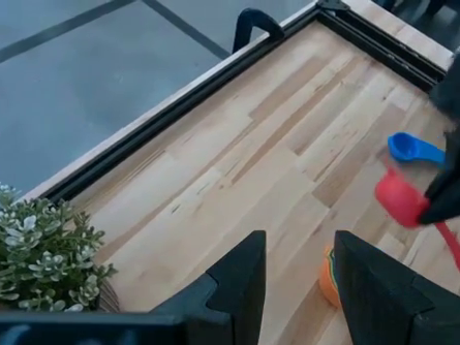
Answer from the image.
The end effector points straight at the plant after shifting 17 centimetres left and 5 centimetres down.
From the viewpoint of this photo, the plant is 21 centimetres away.
